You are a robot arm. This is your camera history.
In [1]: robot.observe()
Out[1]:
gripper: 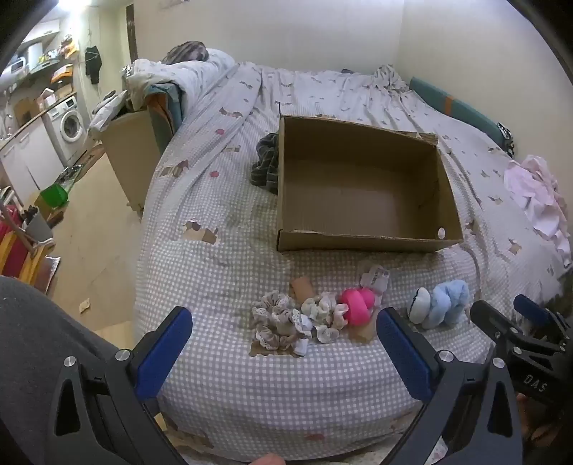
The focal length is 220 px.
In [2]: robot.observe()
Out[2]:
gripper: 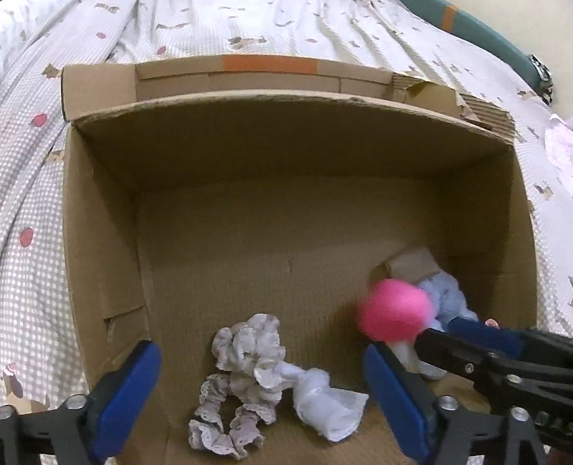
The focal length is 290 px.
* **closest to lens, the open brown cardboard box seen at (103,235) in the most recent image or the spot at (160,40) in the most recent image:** the open brown cardboard box seen at (103,235) in the most recent image
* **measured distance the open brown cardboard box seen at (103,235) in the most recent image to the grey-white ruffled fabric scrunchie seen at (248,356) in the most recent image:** 113mm
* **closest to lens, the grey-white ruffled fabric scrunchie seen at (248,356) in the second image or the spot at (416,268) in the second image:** the grey-white ruffled fabric scrunchie seen at (248,356) in the second image
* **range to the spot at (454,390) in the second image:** 167mm
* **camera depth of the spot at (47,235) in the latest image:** 204mm
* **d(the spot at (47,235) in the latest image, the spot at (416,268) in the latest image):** 333mm
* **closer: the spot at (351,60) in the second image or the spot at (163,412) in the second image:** the spot at (163,412) in the second image
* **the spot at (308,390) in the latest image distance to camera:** 169mm
